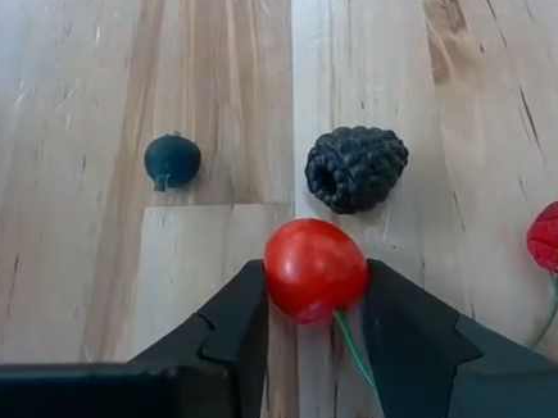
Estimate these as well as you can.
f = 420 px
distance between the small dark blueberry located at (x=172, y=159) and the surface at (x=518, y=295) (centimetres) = 10.0
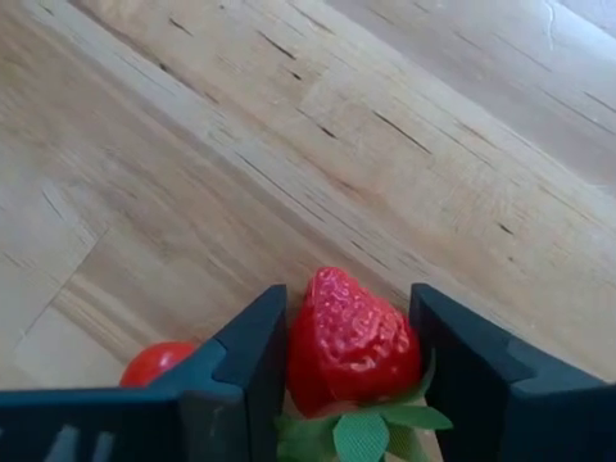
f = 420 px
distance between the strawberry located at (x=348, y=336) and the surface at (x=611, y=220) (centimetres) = 8.8
